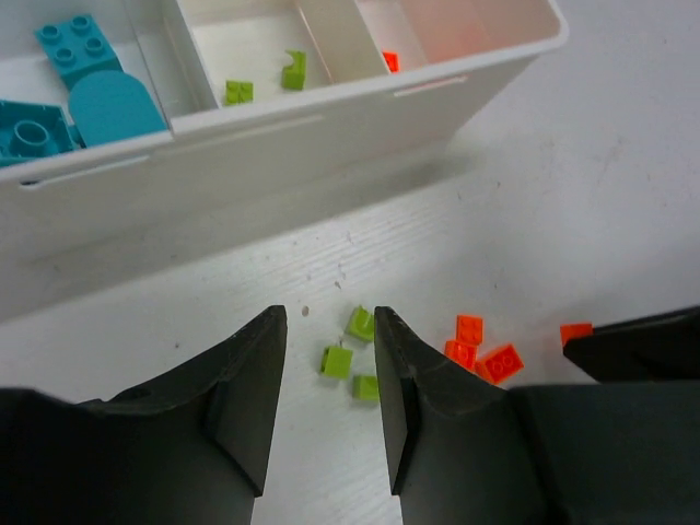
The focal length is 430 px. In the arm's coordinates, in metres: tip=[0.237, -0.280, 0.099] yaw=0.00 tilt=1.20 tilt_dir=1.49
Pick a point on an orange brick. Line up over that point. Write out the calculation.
Orange brick: at (470, 327)
Going straight down, the gripper lands at: (305, 347)
Error right in the picture ≈ 0.100 m
Error up in the picture ≈ 0.015 m
Picture right, in the arm's axes = (cos(yaw), sin(yaw)) = (cos(0.00), sin(0.00)) = (1.000, 0.000)
Picture up, in the arm's axes = (-sin(yaw), cos(yaw)) = (0.000, 1.000)
Move = error right × picture right + error up × picture up = 0.100 × (1.000, 0.000) + 0.015 × (0.000, 1.000) = (0.100, 0.015) m
Target = tip + move = (0.237, -0.280) + (0.100, 0.015) = (0.337, -0.265) m
Length of the move = √(0.100² + 0.015²) = 0.101 m
Lined up before moving (within 0.02 m)? 0.101 ≥ 0.02, so no
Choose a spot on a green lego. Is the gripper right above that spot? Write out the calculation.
Green lego: at (336, 361)
Going straight down, the gripper lands at: (305, 347)
Error right in the picture ≈ 0.016 m
Error up in the picture ≈ -0.007 m
Picture right, in the arm's axes = (cos(yaw), sin(yaw)) = (cos(0.00), sin(0.00)) = (1.000, 0.000)
Picture up, in the arm's axes = (-sin(yaw), cos(yaw)) = (0.000, 1.000)
Move = error right × picture right + error up × picture up = 0.016 × (1.000, 0.000) + (-0.007) × (0.000, 1.000) = (0.016, -0.007) m
Target = tip + move = (0.237, -0.280) + (0.016, -0.007) = (0.253, -0.287) m
Length of the move = √(0.016² + (-0.007)²) = 0.017 m
Lined up (within 0.02 m)? 0.017 < 0.02, so yes
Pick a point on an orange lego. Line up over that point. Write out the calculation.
Orange lego: at (467, 356)
Going straight down, the gripper lands at: (305, 347)
Error right in the picture ≈ 0.095 m
Error up in the picture ≈ -0.003 m
Picture right, in the arm's axes = (cos(yaw), sin(yaw)) = (cos(0.00), sin(0.00)) = (1.000, 0.000)
Picture up, in the arm's axes = (-sin(yaw), cos(yaw)) = (0.000, 1.000)
Move = error right × picture right + error up × picture up = 0.095 × (1.000, 0.000) + (-0.003) × (0.000, 1.000) = (0.095, -0.003) m
Target = tip + move = (0.237, -0.280) + (0.095, -0.003) = (0.332, -0.283) m
Length of the move = √(0.095² + (-0.003)²) = 0.095 m
Lined up before moving (within 0.02 m)? 0.095 ≥ 0.02, so no
